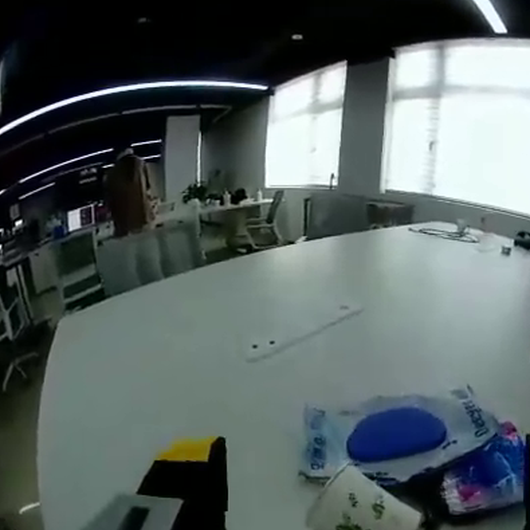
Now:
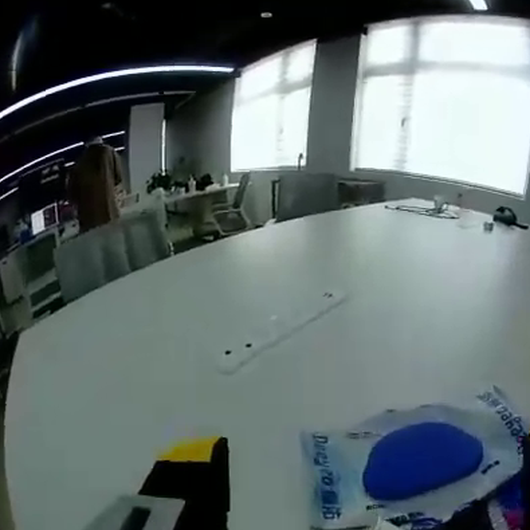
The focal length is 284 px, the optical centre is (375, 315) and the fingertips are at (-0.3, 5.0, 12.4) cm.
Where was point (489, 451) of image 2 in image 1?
[451, 432]
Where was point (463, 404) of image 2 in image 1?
[437, 396]
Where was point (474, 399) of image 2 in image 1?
[447, 392]
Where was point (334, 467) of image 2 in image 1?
[325, 432]
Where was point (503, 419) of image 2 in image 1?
[466, 408]
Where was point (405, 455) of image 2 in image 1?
[382, 430]
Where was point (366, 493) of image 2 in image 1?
[348, 454]
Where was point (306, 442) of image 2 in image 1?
[308, 412]
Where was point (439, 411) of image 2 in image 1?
[417, 399]
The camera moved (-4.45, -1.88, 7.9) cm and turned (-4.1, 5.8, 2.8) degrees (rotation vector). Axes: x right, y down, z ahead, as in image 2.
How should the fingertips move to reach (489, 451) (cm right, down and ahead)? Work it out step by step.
Match in image 1: (451, 432)
Lens distortion: too large to triangulate
Depth ≈ 22.4 cm
Right of the camera ≈ 10.5 cm
Down from the camera ≈ 12.5 cm
From the fingertips = (right, down, depth) − fingertips = (10.5, 12.5, 22.4) − (-0.3, 5.0, 12.4) = (10.8, 7.5, 10.0) cm
Between the fingers? no
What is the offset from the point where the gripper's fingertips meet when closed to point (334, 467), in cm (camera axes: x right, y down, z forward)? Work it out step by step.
Match in image 1: (325, 432)
Lens distortion: too large to triangulate
Depth ≈ 22.7 cm
Right of the camera ≈ -3.7 cm
Down from the camera ≈ 13.6 cm
From the fingertips = (right, down, depth) − fingertips = (-3.7, 13.6, 22.7) − (-0.3, 5.0, 12.4) = (-3.4, 8.6, 10.3) cm
Between the fingers? no
